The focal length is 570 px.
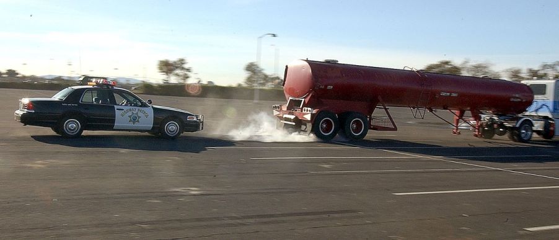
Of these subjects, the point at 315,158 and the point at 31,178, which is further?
the point at 315,158

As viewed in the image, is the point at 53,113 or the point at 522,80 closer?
the point at 53,113

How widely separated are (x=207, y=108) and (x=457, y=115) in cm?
1990

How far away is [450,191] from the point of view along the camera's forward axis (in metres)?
10.4

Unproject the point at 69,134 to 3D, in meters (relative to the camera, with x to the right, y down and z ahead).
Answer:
(-5.76, 0.41, 15.59)

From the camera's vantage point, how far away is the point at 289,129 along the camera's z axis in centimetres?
2097

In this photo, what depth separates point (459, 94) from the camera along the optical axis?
73.5ft

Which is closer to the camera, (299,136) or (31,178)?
(31,178)

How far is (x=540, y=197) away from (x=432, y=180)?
214 centimetres

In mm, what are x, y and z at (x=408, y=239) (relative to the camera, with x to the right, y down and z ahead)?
(1534, 1427, 6781)

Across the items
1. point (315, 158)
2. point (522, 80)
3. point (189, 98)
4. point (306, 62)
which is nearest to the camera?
point (315, 158)

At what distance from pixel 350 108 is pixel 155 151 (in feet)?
28.6

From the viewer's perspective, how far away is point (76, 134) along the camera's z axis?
1569cm

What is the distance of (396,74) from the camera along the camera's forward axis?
21328mm

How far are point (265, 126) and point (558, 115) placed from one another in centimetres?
1222

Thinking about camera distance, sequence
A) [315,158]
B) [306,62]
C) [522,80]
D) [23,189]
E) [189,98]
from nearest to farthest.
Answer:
[23,189], [315,158], [306,62], [522,80], [189,98]

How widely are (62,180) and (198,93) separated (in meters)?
55.4

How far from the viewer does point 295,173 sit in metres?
11.7

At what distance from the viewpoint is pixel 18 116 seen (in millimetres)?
15430

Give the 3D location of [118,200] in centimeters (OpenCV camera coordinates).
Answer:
(-232, 116, 819)

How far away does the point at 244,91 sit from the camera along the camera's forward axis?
69.1 meters

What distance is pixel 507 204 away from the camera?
932 cm

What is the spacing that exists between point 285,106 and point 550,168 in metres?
9.57
